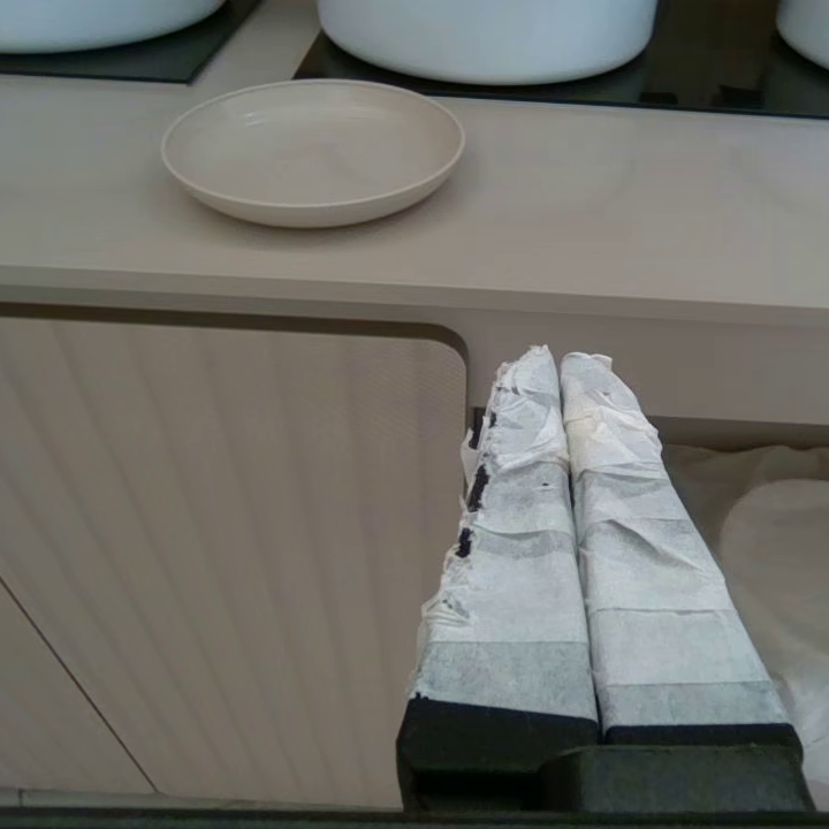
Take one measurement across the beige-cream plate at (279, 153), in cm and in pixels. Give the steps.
True span ~ 19.4 cm
Edge pixels: (160, 153), (463, 153)
Span in pixels = 463 - 160 = 303 px
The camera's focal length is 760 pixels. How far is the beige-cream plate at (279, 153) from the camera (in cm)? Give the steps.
Distance from the camera = focal length * true span / span in pixels = 760 * 19.4 / 303 = 48.7 cm
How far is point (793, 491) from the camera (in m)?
0.894
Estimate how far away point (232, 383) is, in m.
0.478
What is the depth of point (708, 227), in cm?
49.2
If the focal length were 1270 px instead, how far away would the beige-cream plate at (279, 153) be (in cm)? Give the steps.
Distance from the camera = focal length * true span / span in pixels = 1270 * 19.4 / 303 = 81.3 cm
